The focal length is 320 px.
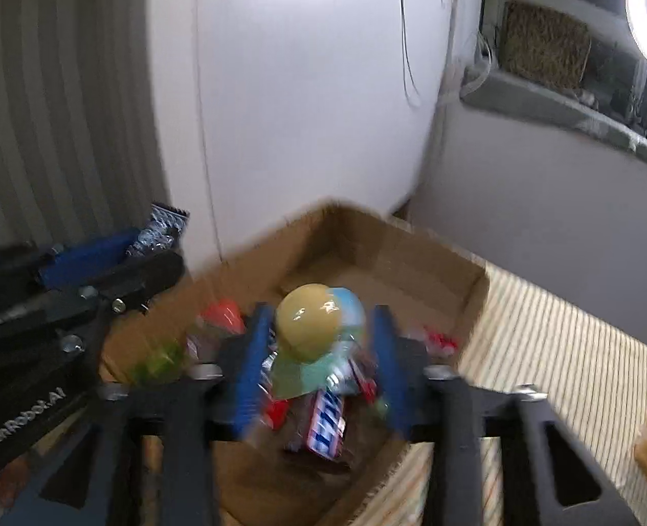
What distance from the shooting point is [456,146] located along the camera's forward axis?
0.659 m

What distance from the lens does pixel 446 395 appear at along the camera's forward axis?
6.6 cm

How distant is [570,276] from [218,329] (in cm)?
81.0

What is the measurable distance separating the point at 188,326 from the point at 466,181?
27.33 inches

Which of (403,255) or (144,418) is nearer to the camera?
(144,418)

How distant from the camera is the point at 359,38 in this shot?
30.6cm

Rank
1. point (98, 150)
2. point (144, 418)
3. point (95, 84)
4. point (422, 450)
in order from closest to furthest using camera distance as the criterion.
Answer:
point (144, 418) < point (422, 450) < point (95, 84) < point (98, 150)

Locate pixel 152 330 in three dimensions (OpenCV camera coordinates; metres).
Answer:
(-0.114, 0.048, 0.187)

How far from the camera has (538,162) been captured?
55.3cm

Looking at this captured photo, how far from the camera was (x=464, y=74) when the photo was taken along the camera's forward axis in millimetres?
553

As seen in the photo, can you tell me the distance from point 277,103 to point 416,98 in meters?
0.370

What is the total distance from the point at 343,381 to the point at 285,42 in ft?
0.900

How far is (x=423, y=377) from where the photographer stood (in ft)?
0.248

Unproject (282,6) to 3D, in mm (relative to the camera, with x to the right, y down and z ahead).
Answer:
(-35, -214, 200)

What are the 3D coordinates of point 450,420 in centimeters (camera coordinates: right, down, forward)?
(2.7, 3.4, 5.8)

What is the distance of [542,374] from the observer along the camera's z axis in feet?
0.717

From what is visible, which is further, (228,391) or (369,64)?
(369,64)

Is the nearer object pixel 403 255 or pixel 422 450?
pixel 422 450

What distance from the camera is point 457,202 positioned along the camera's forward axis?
2.408ft

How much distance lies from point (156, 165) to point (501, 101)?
667mm

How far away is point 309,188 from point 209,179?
15.5 centimetres

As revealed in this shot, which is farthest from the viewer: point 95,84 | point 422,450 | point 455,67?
point 455,67

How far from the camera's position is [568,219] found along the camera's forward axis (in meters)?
0.564
